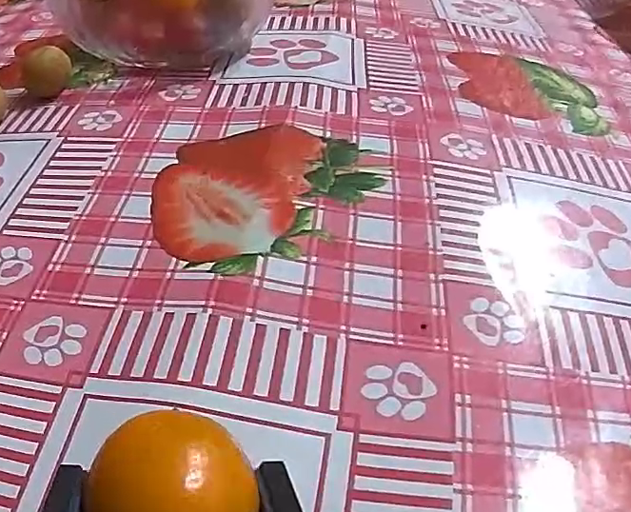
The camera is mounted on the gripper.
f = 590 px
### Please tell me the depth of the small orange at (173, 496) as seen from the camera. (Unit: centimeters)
Roughly 9.2 centimeters.

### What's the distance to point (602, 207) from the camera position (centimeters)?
Its depth is about 21.8 centimeters.

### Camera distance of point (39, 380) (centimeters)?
Estimated at 14.2 centimeters.

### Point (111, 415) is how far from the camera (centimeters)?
Around 13.6 centimeters.

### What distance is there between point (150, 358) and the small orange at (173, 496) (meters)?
That's roughly 0.063 meters.

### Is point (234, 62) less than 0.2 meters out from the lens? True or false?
false

